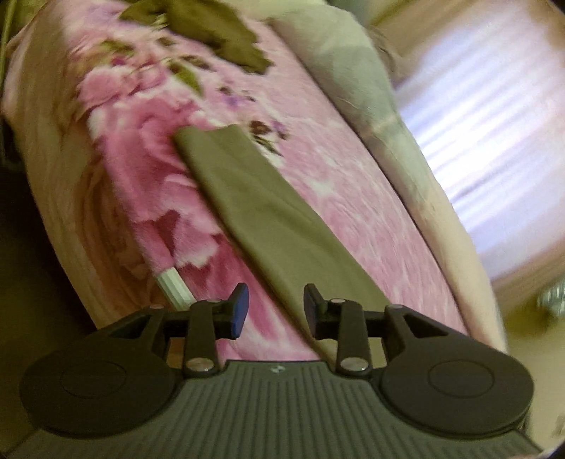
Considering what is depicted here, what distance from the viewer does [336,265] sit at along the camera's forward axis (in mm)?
300

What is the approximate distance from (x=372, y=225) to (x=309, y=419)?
473mm

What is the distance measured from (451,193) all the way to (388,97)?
127.1cm

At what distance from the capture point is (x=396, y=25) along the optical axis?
142.0 cm

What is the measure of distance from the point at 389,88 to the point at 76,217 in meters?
1.11

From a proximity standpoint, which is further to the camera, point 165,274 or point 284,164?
point 284,164

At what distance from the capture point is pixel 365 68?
0.78 m

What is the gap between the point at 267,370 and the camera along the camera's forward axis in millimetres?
58

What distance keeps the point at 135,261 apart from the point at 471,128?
2.11 meters

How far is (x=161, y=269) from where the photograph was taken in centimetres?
17.4

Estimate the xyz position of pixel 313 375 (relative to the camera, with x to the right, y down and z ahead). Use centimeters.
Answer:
(0.9, 3.6, 5.6)

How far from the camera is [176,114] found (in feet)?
0.80

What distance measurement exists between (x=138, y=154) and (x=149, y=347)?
17.5 cm

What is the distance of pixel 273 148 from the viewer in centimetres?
35.0

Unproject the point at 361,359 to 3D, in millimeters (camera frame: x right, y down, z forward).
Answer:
(23, 36, 61)

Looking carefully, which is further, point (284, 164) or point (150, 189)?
point (284, 164)

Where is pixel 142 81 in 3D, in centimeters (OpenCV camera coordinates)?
(-14.6, -15.6, 22.7)

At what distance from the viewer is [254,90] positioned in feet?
1.34

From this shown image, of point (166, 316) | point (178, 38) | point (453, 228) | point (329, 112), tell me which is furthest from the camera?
point (453, 228)

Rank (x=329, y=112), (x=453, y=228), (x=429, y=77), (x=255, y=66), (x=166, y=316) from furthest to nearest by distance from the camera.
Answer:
1. (x=429, y=77)
2. (x=453, y=228)
3. (x=329, y=112)
4. (x=255, y=66)
5. (x=166, y=316)

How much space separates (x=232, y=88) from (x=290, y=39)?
624 mm

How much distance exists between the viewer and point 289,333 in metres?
0.21

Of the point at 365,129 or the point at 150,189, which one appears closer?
the point at 150,189
